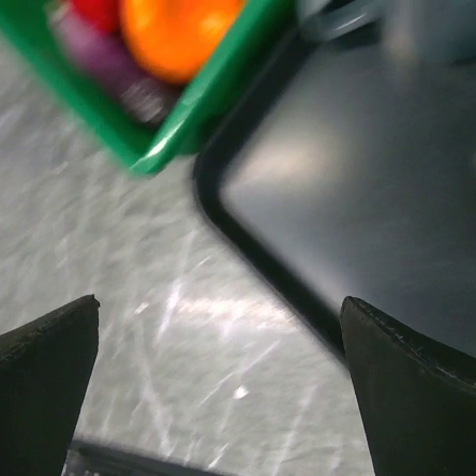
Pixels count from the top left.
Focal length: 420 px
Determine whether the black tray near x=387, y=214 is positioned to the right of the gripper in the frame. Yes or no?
Yes.
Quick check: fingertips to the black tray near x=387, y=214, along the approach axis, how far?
4.3 inches.
